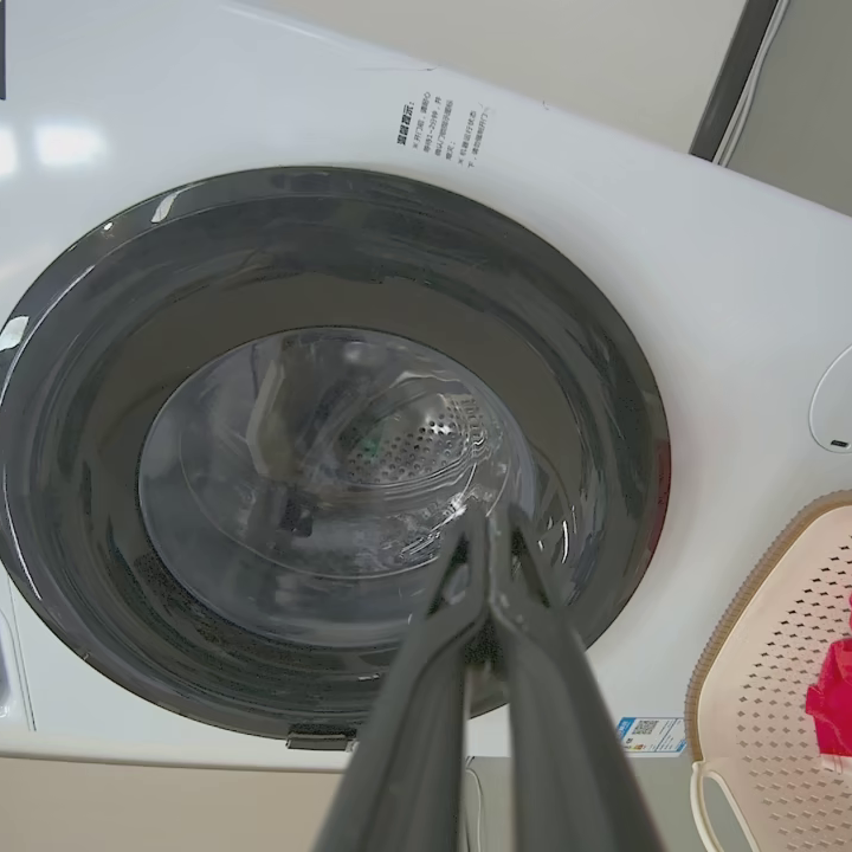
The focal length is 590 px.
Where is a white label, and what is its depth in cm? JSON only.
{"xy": [444, 122], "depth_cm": 31.4}
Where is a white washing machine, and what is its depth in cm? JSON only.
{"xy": [250, 297], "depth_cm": 34.0}
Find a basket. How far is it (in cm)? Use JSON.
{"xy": [807, 808], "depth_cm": 47.3}
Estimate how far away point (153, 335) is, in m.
0.343
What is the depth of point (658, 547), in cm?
49.3
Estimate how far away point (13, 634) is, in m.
0.470
